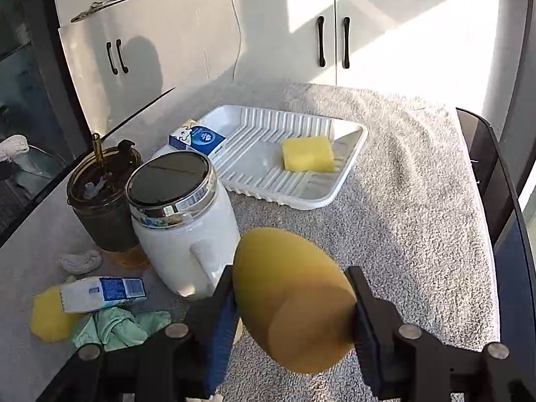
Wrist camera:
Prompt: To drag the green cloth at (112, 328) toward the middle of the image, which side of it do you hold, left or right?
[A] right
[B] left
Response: A

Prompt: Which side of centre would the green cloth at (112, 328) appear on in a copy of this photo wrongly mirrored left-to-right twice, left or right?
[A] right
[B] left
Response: B

